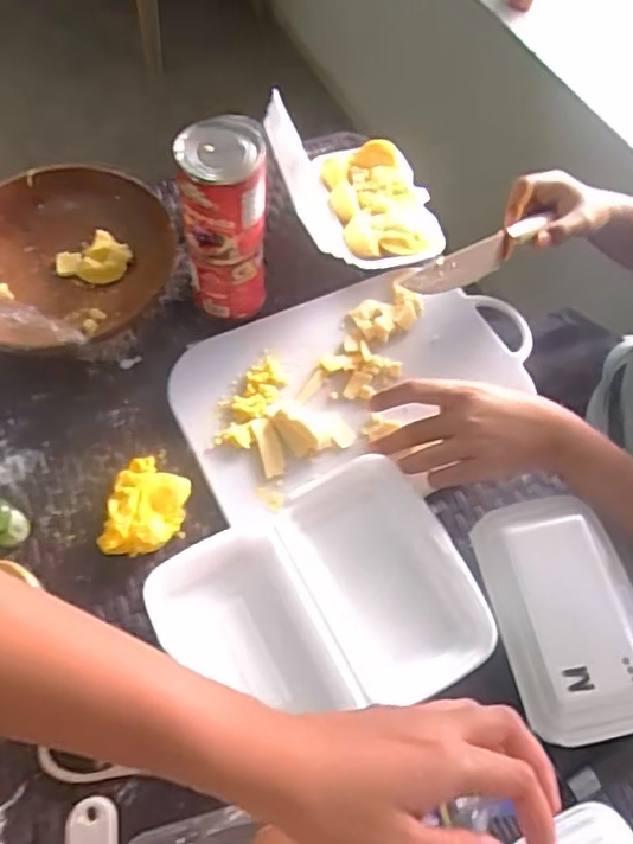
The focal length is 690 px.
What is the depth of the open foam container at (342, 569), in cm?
55.6
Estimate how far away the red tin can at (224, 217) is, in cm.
66.7
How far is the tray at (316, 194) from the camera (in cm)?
76.2
